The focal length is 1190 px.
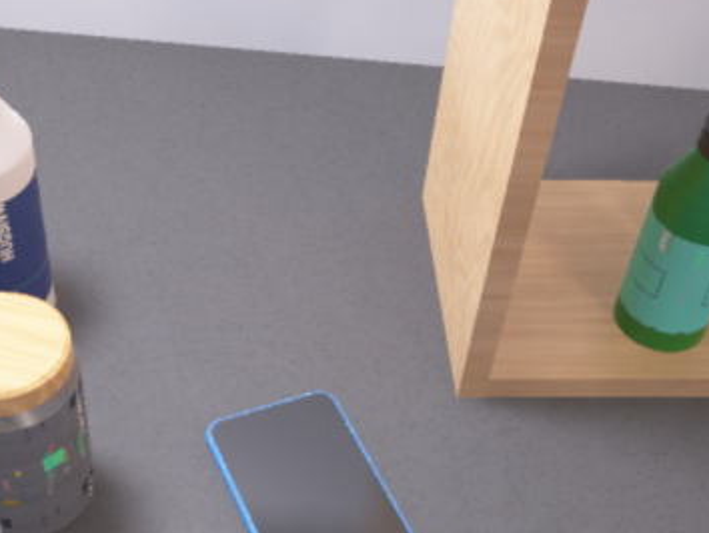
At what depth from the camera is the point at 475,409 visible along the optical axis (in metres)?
0.63

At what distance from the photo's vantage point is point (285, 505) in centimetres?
56.7

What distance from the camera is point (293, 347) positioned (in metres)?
0.66

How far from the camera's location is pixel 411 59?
2.820 ft

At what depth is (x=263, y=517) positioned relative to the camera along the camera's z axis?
1.840 feet

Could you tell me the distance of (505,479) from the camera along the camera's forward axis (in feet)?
1.97
